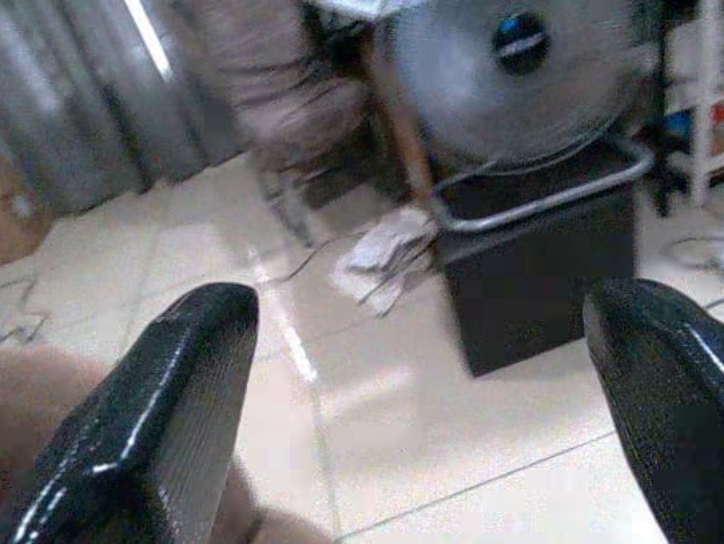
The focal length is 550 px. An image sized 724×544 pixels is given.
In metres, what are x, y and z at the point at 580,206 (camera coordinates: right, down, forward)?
(0.380, -0.114, 0.934)

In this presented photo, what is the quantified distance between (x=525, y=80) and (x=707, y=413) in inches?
36.30

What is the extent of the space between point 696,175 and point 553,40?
0.635 metres

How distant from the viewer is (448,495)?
3.064 ft

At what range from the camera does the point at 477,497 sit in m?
0.915

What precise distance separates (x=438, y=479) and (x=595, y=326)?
934 mm

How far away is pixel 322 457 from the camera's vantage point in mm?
1063

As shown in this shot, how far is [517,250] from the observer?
943 millimetres

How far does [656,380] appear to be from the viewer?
0.251 ft

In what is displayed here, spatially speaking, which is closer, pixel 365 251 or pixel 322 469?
pixel 322 469

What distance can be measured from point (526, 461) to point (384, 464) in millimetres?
256

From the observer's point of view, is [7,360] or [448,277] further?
[448,277]

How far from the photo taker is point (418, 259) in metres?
1.404

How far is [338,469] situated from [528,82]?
77.2cm

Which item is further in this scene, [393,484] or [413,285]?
[413,285]

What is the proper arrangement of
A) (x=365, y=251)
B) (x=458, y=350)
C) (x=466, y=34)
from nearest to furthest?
1. (x=466, y=34)
2. (x=458, y=350)
3. (x=365, y=251)

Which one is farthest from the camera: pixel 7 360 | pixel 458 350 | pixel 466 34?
pixel 458 350

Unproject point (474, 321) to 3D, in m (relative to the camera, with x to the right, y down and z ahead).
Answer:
(0.210, 0.092, 1.017)

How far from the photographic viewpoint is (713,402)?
0.065m

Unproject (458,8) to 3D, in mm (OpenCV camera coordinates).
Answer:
(156, -425, 860)

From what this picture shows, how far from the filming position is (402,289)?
54.09 inches

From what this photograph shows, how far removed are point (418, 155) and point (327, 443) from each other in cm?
63.1

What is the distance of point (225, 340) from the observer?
0.083 m
